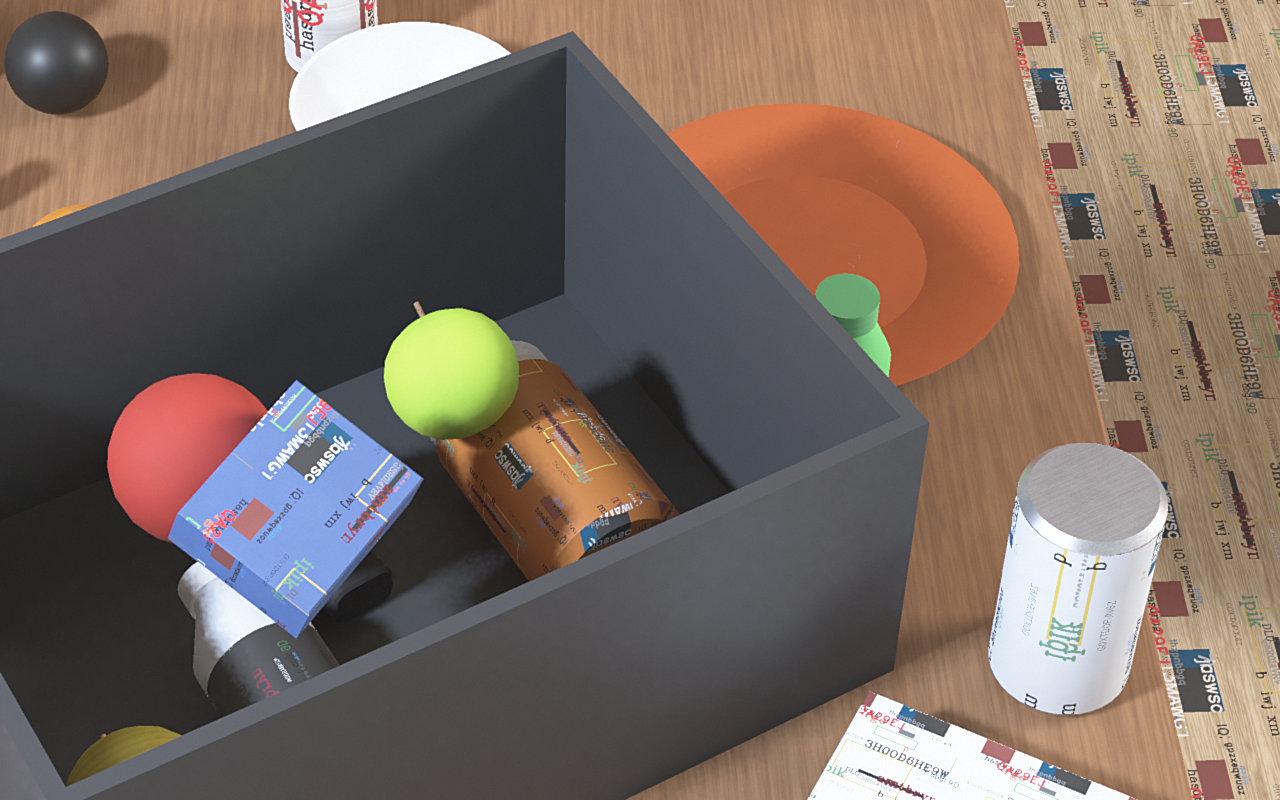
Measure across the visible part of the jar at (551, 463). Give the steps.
Real size ~ 7.3 cm
Opposite edges: (483, 518), (604, 421)
Apparent size = sqrt((604 - 483)**2 + (518 - 421)**2) = 155 px
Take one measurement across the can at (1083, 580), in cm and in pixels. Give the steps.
Real size ~ 6.4 cm
Opposite edges: (1004, 564), (1147, 593)
Apparent size = sqrt((1147 - 1004)**2 + (593 - 564)**2) = 146 px
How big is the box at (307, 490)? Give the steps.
Real size ~ 8.6 cm
Opposite edges: (229, 585), (359, 429)
Apparent size = sqrt((359 - 229)**2 + (585 - 429)**2) = 203 px
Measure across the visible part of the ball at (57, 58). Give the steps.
Real size ~ 5.6 cm
Opposite edges: (33, 108), (79, 17)
Apparent size = sqrt((79 - 33)**2 + (108 - 17)**2) = 102 px
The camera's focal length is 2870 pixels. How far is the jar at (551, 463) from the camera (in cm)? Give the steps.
Distance from the camera = focal length * real size / apparent size = 2870 * 7.3 / 155 = 135.2 cm
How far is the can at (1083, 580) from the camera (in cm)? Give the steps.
Distance from the camera = focal length * real size / apparent size = 2870 * 6.4 / 146 = 125.8 cm
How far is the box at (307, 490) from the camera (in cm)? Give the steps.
Distance from the camera = focal length * real size / apparent size = 2870 * 8.6 / 203 = 121.6 cm
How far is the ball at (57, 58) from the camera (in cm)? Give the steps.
Distance from the camera = focal length * real size / apparent size = 2870 * 5.6 / 102 = 157.6 cm
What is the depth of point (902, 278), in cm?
152.0
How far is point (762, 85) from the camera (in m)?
1.632
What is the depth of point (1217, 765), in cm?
238.9
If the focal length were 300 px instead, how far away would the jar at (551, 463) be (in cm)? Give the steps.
Distance from the camera = focal length * real size / apparent size = 300 * 7.3 / 155 = 14.1 cm
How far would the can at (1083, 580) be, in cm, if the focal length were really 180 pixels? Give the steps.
Distance from the camera = focal length * real size / apparent size = 180 * 6.4 / 146 = 7.9 cm
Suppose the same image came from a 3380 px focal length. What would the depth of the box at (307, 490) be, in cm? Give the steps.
Distance from the camera = focal length * real size / apparent size = 3380 * 8.6 / 203 = 143.2 cm
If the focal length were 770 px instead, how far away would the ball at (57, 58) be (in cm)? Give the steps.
Distance from the camera = focal length * real size / apparent size = 770 * 5.6 / 102 = 42.3 cm
